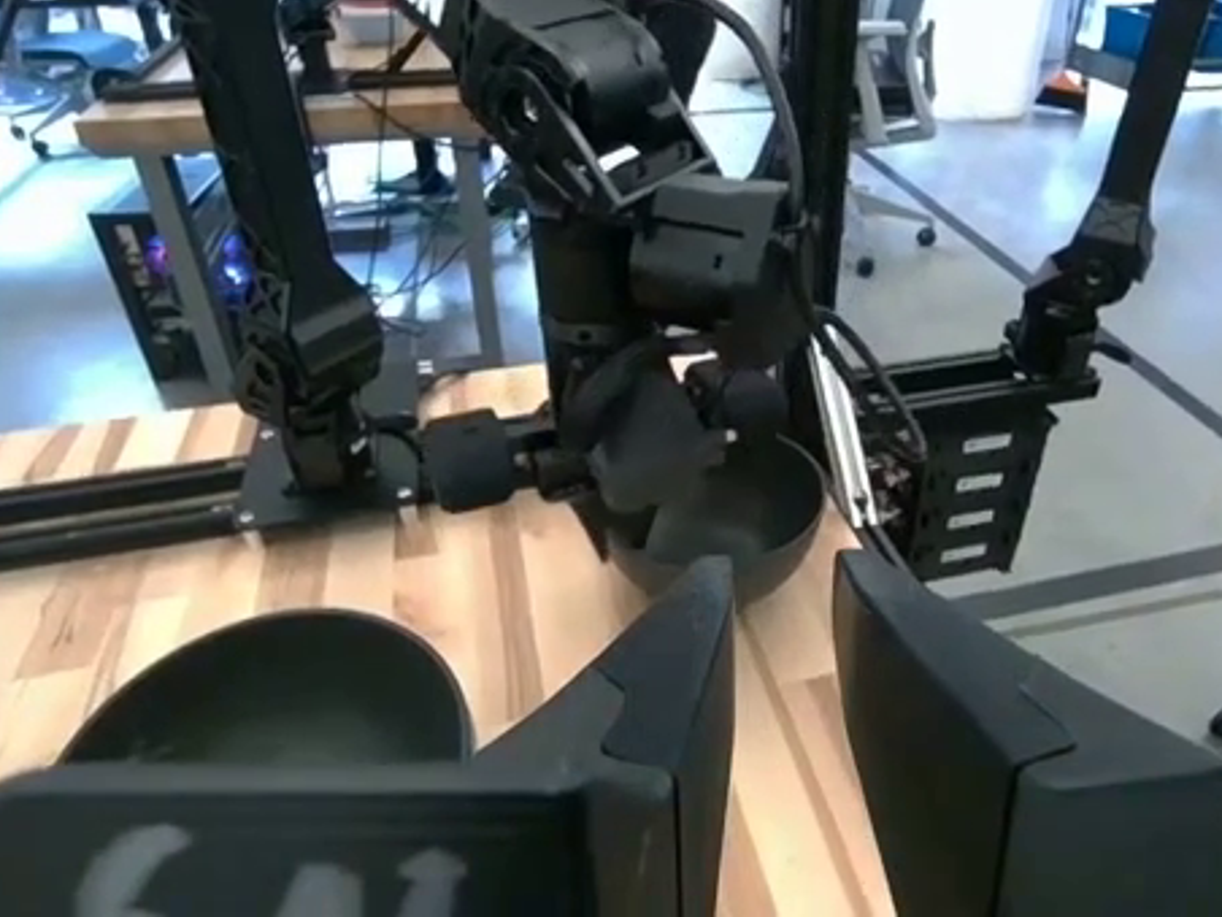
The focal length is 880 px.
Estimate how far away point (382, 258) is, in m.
2.836
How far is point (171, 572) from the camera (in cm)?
59.6
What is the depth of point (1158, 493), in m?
2.050
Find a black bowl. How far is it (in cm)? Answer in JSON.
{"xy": [306, 688], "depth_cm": 37.9}
